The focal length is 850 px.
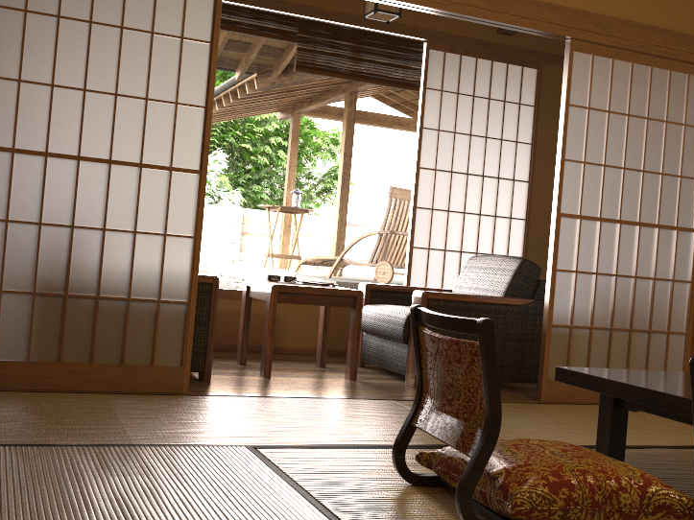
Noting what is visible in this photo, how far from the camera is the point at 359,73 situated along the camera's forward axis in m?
5.96

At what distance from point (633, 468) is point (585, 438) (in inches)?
48.4

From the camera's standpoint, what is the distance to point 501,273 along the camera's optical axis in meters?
5.12

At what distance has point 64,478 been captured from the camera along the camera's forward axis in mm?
2314

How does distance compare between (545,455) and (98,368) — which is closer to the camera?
(545,455)

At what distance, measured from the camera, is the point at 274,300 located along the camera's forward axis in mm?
4521

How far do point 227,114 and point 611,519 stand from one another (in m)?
8.25

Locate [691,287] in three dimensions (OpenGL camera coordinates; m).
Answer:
(1.96, -0.15, -4.93)

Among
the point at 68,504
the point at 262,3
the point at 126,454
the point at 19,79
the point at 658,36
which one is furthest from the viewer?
the point at 262,3

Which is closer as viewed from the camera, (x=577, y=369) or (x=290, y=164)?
(x=577, y=369)

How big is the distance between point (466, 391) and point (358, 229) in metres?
10.4

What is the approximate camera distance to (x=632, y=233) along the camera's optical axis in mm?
8165

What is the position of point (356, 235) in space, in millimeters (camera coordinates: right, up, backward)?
(138, 362, -12572)

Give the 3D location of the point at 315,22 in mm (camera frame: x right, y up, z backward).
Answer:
(-219, 1633, -5818)

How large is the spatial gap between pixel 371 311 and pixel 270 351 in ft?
2.84

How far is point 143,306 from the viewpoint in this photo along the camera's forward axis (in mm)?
6322

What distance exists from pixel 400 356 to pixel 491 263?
0.91 m

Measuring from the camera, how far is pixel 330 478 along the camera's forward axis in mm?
2579

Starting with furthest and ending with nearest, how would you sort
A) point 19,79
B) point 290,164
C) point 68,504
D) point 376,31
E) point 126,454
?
point 290,164 → point 376,31 → point 19,79 → point 126,454 → point 68,504

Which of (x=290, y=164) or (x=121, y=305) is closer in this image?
(x=121, y=305)

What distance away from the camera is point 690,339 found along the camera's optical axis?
16.2 feet

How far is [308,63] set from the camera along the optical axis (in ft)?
19.1

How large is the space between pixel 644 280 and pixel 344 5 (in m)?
4.21
